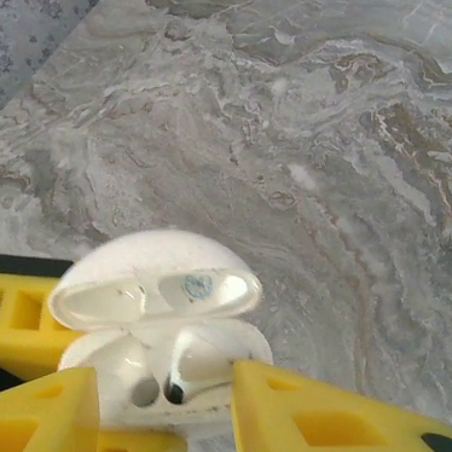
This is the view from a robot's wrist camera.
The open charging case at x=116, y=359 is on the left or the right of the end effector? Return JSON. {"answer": "left"}
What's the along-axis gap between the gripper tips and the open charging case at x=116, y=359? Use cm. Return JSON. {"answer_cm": 1.1}
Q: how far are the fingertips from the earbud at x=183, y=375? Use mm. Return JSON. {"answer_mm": 4}
